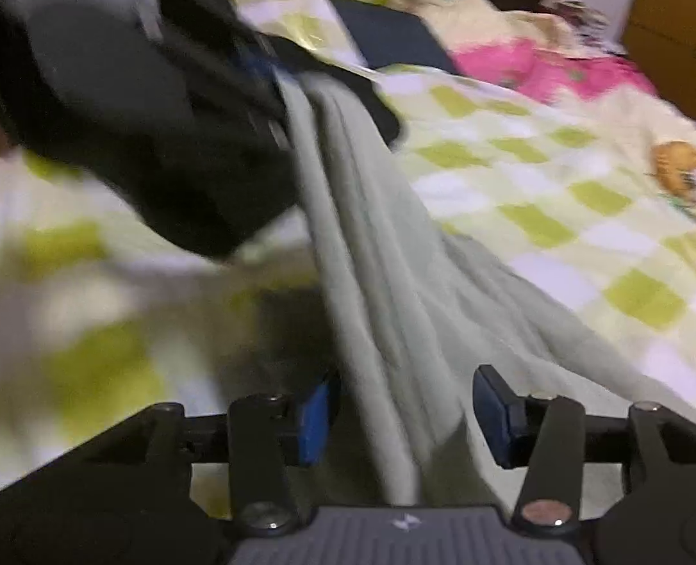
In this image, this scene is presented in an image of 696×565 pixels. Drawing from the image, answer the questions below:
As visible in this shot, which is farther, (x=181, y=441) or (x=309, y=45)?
(x=309, y=45)

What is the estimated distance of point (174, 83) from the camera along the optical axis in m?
0.100

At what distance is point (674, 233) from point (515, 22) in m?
0.874

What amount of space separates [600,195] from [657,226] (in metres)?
0.068

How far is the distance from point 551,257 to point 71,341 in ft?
1.031

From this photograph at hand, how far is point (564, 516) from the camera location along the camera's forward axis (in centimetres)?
5.3

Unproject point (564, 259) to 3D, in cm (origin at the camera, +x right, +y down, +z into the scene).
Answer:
(15.9, -1.7, 32.9)

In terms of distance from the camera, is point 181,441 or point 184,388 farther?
point 184,388

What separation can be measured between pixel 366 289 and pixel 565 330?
0.483 ft

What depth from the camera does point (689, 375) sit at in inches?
9.61

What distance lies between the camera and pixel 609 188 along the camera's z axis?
43.3 centimetres

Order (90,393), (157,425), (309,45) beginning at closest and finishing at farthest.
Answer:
(157,425)
(90,393)
(309,45)

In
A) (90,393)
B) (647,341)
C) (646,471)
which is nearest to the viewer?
(646,471)

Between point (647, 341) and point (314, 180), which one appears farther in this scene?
point (647, 341)

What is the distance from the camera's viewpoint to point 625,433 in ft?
0.263

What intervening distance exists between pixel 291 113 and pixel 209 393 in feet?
0.405

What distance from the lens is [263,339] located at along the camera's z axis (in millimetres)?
233

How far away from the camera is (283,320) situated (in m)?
0.246

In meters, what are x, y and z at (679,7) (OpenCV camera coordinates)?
(1.476, -1.258, 1.523)

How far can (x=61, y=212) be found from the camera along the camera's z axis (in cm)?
29.0

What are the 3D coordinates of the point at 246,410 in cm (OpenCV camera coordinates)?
(-2.1, 2.6, 9.2)

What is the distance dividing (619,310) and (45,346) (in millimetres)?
346

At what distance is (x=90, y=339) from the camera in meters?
0.214
